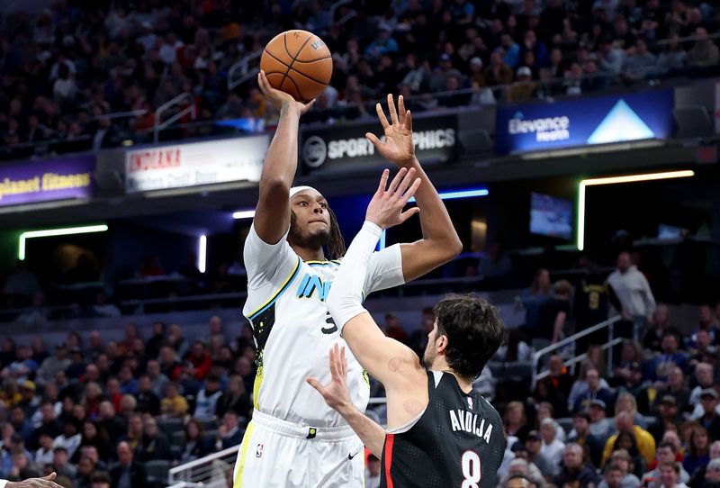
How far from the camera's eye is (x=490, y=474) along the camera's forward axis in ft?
14.4

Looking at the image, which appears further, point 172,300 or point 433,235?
point 172,300

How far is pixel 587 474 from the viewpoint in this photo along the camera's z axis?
11133mm

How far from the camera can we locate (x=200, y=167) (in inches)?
788

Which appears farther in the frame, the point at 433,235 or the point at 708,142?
the point at 708,142

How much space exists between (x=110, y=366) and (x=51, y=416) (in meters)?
2.22

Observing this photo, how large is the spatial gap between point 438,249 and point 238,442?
8.99m

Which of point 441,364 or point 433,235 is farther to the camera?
point 433,235

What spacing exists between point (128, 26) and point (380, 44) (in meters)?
7.30

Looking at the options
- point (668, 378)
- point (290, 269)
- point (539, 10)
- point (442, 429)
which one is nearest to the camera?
point (442, 429)

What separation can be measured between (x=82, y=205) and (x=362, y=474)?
1814 cm

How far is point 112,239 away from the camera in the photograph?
25.4 m

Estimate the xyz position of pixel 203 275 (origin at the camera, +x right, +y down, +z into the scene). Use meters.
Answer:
(-2.97, 0.59, 22.75)

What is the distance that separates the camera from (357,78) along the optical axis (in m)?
19.9

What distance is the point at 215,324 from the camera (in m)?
19.4

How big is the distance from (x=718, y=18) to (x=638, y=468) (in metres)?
8.09

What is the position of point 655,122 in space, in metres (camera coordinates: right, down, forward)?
(4.01, -1.64, 16.23)

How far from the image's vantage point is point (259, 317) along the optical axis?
17.4 feet

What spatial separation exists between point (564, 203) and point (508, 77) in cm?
439

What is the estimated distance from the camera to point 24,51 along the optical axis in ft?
87.2

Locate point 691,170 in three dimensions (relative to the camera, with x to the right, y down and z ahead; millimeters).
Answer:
(5498, -1216, 19844)

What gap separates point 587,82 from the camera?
53.9ft

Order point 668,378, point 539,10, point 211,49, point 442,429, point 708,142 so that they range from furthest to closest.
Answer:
point 211,49
point 539,10
point 708,142
point 668,378
point 442,429
